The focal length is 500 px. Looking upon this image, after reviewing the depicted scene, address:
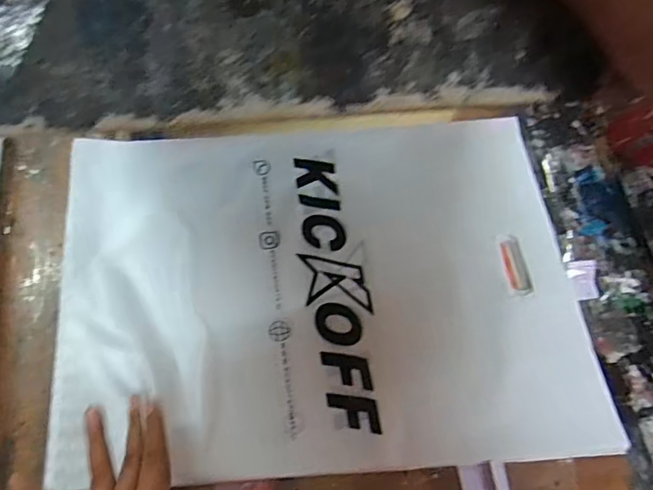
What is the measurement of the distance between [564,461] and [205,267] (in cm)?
36.9

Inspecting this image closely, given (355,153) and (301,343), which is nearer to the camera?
(301,343)

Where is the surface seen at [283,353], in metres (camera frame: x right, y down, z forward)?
(-0.044, 0.103, 0.468)

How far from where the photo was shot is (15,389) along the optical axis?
41.9 centimetres

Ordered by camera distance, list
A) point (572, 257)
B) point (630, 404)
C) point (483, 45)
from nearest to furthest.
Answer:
point (483, 45) → point (630, 404) → point (572, 257)

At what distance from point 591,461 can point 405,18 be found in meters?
0.493

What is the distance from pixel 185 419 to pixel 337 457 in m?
0.138

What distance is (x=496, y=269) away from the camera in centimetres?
54.7

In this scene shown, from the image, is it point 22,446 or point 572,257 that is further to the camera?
point 572,257

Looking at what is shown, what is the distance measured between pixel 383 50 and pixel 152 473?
34.3cm

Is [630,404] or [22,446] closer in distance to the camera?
[22,446]

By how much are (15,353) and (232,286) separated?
0.217 m

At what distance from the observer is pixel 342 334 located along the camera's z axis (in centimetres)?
48.5

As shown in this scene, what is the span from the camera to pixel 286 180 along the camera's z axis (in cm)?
55.2

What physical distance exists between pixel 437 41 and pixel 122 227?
45.3 centimetres

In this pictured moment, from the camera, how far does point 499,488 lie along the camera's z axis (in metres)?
0.446

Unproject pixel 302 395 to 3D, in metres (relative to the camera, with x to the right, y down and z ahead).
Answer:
(-0.025, 0.138, 0.455)

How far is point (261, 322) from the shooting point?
0.478 metres

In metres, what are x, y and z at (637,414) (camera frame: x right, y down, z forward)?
(0.278, 0.157, 0.505)

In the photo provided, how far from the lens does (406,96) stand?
102 mm

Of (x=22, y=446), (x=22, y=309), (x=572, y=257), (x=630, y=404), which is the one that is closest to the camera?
(x=22, y=446)

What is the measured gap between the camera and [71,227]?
479 mm

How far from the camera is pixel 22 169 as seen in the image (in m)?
0.513
